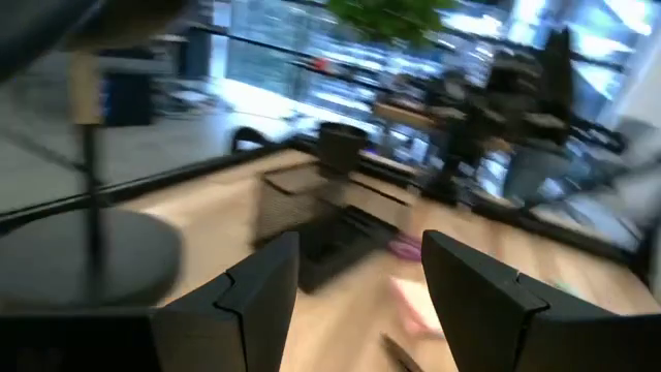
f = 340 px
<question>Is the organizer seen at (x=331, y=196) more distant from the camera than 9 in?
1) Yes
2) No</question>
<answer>1</answer>
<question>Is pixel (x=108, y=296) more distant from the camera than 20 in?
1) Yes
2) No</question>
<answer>2</answer>
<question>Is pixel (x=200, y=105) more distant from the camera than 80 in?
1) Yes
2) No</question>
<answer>1</answer>
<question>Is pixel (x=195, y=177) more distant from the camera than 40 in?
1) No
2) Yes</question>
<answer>1</answer>
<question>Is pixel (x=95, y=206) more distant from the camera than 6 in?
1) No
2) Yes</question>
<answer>2</answer>
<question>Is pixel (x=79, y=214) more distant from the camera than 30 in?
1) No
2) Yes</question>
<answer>1</answer>
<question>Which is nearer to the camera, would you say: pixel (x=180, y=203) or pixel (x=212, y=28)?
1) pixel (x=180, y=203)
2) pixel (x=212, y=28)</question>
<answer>1</answer>
